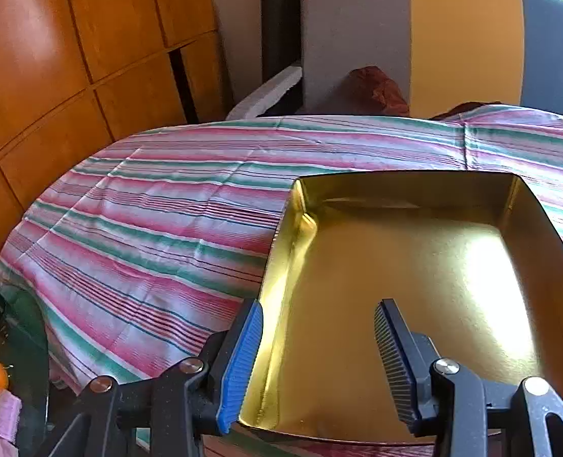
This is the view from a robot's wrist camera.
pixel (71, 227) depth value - 0.475 m
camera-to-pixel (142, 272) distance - 0.362 m
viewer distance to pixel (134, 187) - 0.532 m
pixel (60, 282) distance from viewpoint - 0.375 m
